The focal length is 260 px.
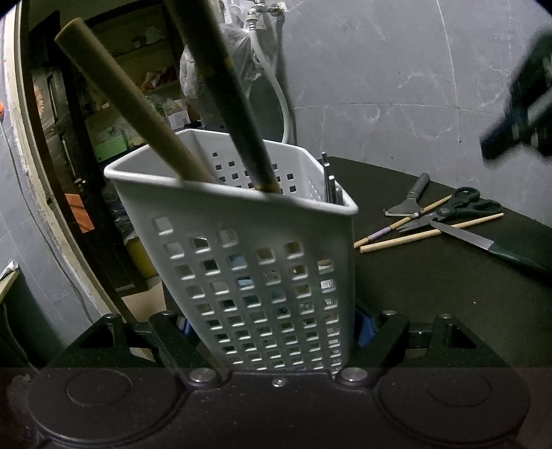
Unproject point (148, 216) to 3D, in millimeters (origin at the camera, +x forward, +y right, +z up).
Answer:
(74, -42, 7)

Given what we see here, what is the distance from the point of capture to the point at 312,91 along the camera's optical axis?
24.41 inches

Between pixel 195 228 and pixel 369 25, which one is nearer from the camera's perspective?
pixel 195 228

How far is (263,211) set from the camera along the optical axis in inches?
2.80

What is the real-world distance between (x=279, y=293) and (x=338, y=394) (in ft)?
0.145

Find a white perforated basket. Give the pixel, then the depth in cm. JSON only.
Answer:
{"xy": [262, 276], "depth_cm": 8.5}

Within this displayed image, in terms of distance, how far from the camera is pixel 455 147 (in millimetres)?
352

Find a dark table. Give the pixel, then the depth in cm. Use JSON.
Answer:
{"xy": [431, 311], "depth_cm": 19.6}

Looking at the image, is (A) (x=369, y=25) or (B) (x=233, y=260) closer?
(B) (x=233, y=260)

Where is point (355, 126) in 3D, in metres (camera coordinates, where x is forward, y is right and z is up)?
(0.554, 0.174, 0.264)

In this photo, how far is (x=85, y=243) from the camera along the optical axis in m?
0.766

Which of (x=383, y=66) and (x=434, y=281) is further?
(x=383, y=66)

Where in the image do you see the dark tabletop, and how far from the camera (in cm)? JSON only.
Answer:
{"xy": [431, 294], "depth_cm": 21.1}

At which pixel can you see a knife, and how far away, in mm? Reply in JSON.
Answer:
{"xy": [483, 243], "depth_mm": 237}

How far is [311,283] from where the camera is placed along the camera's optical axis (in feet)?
0.285

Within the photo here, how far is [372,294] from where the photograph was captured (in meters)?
0.232

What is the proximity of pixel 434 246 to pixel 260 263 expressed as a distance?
0.264 meters

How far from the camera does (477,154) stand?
0.317 meters

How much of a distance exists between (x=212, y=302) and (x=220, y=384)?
0.127 feet

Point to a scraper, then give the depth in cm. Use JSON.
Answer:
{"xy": [410, 200], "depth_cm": 35.8}

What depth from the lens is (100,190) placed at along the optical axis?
1.438 meters

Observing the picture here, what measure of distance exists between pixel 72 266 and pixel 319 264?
0.923 m
